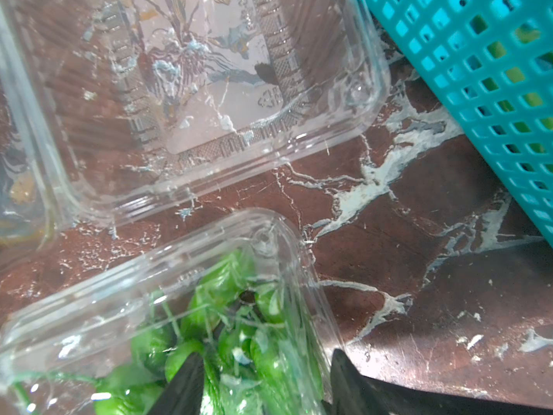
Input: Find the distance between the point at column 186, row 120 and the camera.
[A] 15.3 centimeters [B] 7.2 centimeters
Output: A
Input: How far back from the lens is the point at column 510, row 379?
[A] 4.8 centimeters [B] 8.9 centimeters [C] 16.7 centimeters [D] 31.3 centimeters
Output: C
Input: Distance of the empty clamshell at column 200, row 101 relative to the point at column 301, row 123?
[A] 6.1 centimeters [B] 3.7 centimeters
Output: A
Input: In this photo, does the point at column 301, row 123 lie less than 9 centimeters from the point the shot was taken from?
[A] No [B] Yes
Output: A
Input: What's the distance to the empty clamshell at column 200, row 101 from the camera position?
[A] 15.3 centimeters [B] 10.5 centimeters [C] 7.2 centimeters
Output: A
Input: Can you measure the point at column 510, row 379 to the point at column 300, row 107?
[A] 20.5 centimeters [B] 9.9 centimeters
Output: A
